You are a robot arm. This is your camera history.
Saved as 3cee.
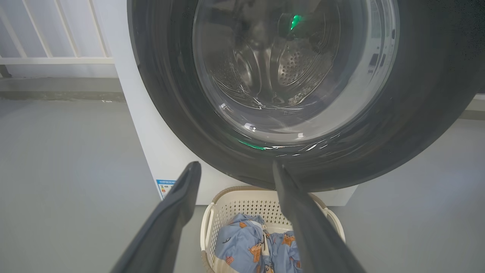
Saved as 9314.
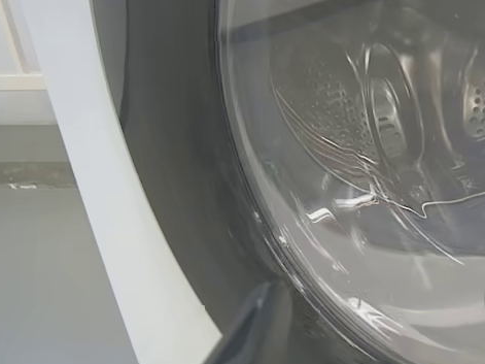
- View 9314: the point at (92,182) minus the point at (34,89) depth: -83.0 cm.
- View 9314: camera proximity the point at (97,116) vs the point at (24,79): The point at (97,116).
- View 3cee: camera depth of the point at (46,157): 72.6 cm.
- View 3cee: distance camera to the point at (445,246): 49.0 cm.
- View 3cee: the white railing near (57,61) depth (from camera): 101.5 cm.
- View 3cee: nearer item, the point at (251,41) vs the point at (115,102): The point at (251,41).
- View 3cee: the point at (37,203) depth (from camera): 56.1 cm.
